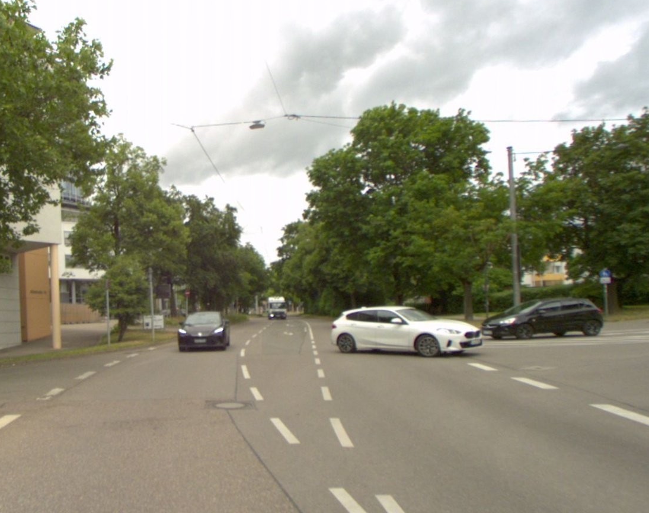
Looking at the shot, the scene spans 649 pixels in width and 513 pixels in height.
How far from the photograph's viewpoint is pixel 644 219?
36.0m

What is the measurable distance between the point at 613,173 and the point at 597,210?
4373 millimetres

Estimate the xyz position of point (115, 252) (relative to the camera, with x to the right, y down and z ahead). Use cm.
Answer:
(-1156, -39, 2833)

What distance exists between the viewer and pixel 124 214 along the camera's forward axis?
28.2m

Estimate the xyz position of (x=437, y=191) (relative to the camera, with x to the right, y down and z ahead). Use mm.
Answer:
(5863, -3645, 36148)

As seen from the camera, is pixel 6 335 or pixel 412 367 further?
pixel 6 335

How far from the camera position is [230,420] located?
8771mm

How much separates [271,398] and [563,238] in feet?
111

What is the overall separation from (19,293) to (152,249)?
7574 millimetres

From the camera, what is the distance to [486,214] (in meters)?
34.8

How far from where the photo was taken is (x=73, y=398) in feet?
30.8

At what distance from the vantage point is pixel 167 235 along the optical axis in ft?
94.3

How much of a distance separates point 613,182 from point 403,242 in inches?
436

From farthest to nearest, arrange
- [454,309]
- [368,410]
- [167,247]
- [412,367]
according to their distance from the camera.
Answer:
[454,309] > [167,247] > [412,367] > [368,410]

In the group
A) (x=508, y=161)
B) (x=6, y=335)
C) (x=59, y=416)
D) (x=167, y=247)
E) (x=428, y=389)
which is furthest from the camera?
(x=508, y=161)

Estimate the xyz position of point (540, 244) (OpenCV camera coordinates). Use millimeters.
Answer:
(10544, -380, 34129)

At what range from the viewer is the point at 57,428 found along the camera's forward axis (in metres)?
6.76

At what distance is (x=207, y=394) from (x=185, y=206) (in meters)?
35.5

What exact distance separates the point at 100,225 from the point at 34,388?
1928 cm

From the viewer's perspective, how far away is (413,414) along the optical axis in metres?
9.50

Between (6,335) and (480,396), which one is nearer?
(480,396)

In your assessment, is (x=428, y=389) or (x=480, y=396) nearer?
(x=480, y=396)

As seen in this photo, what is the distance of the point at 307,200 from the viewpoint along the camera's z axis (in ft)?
131
